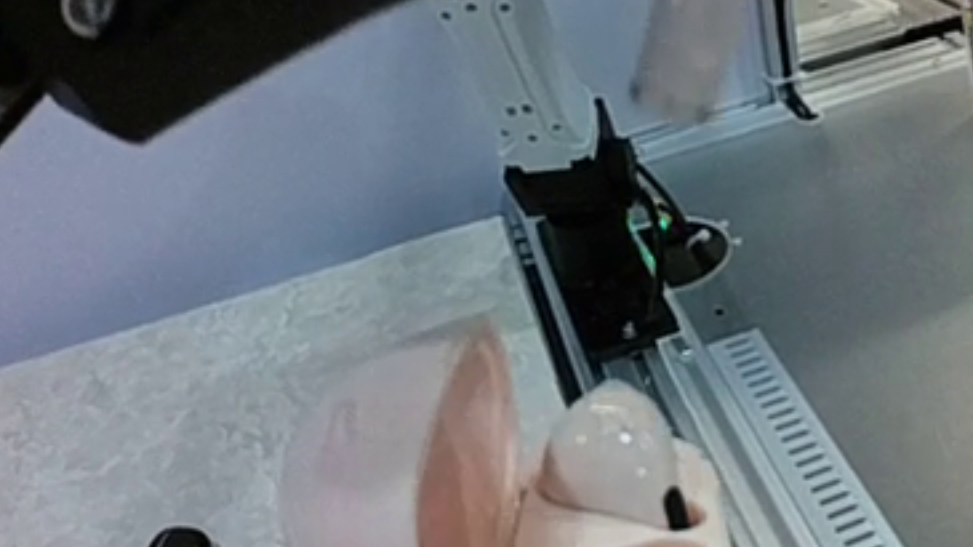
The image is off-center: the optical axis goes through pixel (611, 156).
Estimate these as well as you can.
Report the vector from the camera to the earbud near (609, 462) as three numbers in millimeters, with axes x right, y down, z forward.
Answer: (0, 29, 83)
